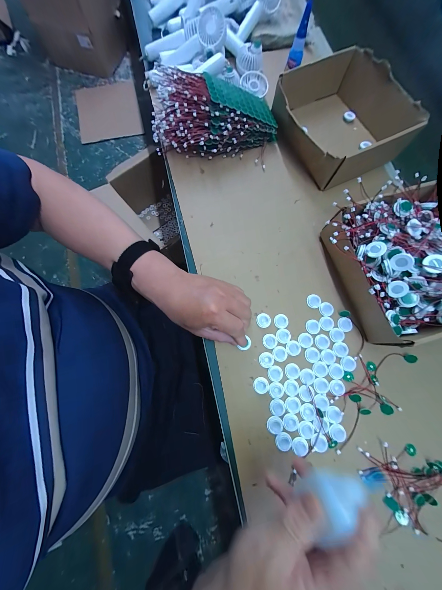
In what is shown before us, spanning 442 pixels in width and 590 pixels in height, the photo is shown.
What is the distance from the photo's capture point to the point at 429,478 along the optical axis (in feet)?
0.868

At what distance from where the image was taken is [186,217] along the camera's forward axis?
1.166 feet

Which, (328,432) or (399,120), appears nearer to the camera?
(328,432)

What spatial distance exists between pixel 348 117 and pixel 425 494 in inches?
25.61

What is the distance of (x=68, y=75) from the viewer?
1392mm

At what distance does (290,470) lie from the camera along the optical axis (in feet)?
0.880

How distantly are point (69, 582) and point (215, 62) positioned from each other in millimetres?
1783

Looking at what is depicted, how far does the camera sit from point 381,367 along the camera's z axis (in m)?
0.305

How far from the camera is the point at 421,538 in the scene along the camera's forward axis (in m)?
0.251

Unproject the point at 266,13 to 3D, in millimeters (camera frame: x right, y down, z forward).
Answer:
(104, -637, 442)

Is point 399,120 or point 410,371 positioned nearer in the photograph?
point 410,371

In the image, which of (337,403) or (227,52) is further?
(227,52)

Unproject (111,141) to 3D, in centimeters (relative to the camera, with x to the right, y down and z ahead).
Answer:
(-72.2, -101.8, 129.4)

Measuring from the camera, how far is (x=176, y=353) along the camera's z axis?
0.425 metres

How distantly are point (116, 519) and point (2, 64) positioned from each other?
2.846 metres

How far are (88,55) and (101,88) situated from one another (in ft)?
0.969

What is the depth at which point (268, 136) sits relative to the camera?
38.6 centimetres

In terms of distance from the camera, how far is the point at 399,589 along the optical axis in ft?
0.776

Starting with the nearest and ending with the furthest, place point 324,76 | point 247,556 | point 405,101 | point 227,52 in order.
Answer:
point 247,556, point 405,101, point 324,76, point 227,52

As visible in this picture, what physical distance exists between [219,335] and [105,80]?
7.006 ft

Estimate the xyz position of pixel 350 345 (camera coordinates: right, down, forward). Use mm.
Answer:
(205, 81, 311)

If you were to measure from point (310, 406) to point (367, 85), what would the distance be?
0.588 meters

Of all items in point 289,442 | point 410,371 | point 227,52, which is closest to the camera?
point 289,442
